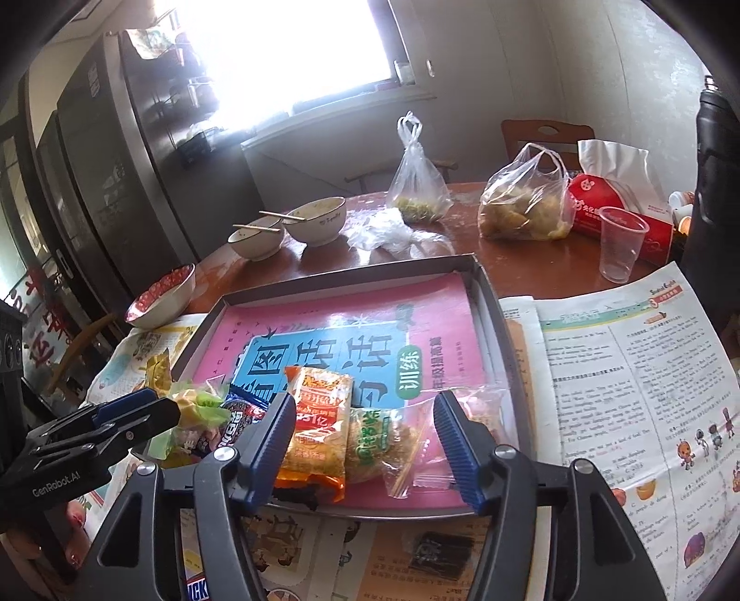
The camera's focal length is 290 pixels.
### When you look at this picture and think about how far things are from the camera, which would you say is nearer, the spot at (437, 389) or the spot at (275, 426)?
the spot at (275, 426)

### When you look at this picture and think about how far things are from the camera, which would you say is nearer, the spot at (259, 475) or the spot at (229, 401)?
the spot at (259, 475)

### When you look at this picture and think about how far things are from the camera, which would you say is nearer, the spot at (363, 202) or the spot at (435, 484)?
the spot at (435, 484)

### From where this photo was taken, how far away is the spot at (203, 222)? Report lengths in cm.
89.3 centimeters

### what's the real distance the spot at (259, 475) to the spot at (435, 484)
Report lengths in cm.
9.2 centimeters

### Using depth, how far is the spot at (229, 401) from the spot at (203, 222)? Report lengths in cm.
96.8 centimeters

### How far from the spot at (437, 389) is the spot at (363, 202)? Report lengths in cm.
53.2 centimeters

